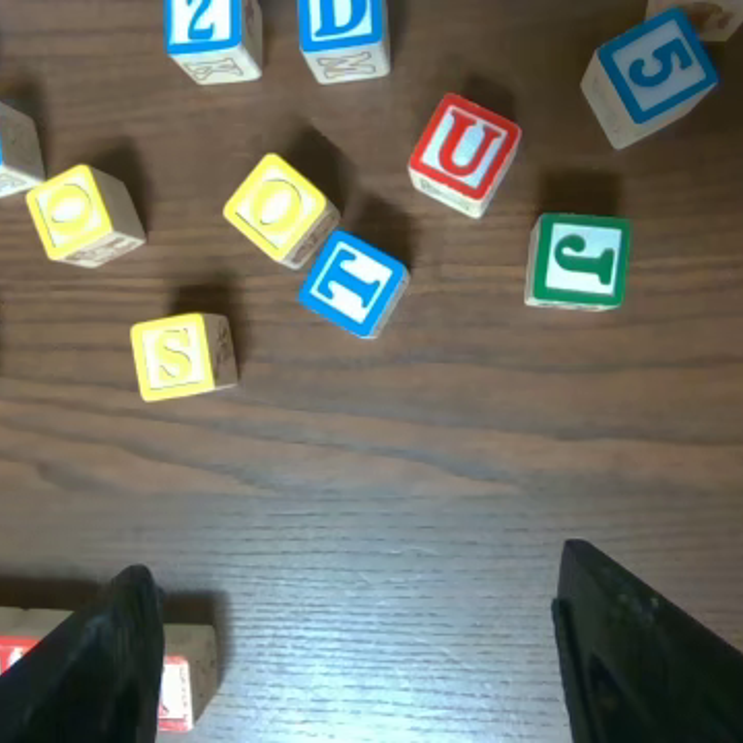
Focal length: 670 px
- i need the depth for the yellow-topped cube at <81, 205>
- 10.2 inches
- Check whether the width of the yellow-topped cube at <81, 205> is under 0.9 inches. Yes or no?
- no
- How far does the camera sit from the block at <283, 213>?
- 9.6 inches
